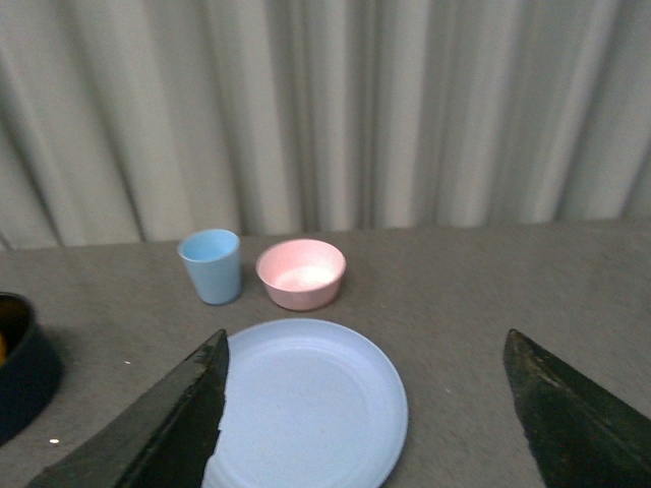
> can u tell if the plate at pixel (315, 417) is left or right of gripper
left
> if the hand moves 9 cm straight ahead, does it still fall short of the plate
Yes or no?
Yes
> vertical distance from gripper axis to the plate (tool frame), in centimeters?
27.5 down
